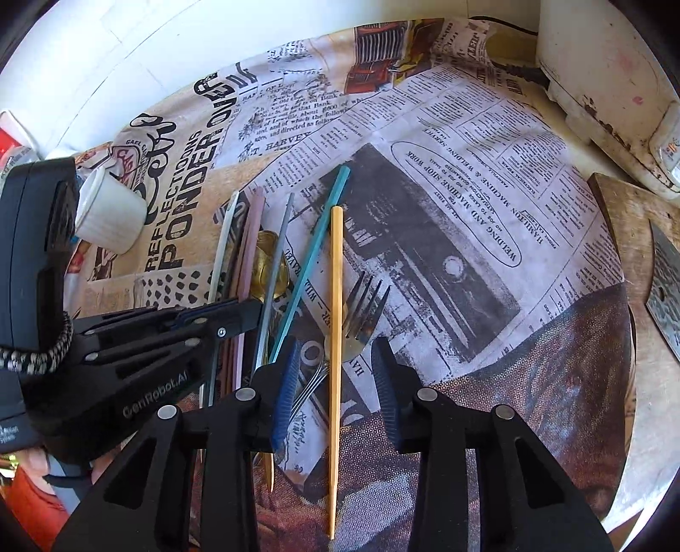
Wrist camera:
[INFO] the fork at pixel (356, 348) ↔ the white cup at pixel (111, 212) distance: 30 cm
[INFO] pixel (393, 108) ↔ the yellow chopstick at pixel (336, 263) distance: 16 cm
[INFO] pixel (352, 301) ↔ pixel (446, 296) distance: 6 cm
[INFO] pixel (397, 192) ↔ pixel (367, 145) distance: 6 cm
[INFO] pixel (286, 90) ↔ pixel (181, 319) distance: 29 cm
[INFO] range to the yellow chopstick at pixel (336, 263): 16 cm
